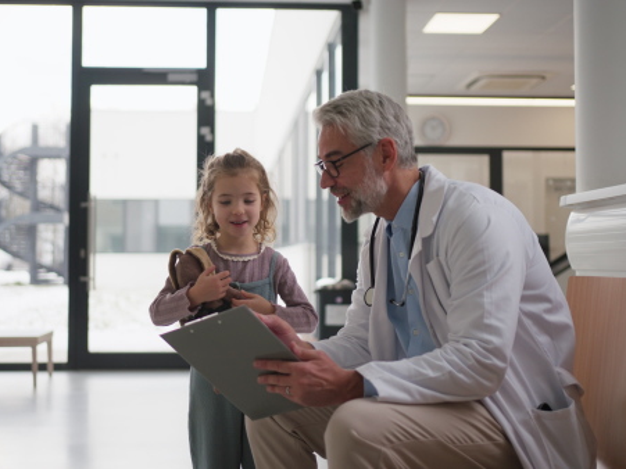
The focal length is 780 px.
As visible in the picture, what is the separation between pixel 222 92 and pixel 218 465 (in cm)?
465

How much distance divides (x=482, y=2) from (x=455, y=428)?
17.1ft

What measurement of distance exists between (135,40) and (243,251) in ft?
14.7

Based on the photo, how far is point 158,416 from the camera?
423cm

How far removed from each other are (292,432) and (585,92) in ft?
6.03

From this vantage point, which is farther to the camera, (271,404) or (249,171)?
(249,171)

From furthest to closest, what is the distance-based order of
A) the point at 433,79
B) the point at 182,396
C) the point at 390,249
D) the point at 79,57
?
the point at 433,79 → the point at 79,57 → the point at 182,396 → the point at 390,249

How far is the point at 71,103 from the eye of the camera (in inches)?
246

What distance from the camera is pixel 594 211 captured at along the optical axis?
275 centimetres

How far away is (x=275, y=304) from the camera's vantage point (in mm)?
2279

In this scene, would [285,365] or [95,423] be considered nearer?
[285,365]

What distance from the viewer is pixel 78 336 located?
20.2 feet

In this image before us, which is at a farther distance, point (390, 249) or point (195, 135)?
point (195, 135)

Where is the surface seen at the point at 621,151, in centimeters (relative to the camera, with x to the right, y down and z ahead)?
(111, -30, 287)

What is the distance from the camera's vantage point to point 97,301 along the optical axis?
244 inches

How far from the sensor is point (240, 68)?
651cm

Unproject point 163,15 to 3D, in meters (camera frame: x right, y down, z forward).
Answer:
(-1.24, -1.81, 6.44)

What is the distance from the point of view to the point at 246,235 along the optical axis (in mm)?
2358

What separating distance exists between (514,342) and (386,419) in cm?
34

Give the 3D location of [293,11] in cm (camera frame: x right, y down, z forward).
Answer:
(-16, -187, 657)

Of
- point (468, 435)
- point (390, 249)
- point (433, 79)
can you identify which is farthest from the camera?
point (433, 79)

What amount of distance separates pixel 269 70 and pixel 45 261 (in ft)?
8.17

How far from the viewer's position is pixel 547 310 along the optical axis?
1.64 m
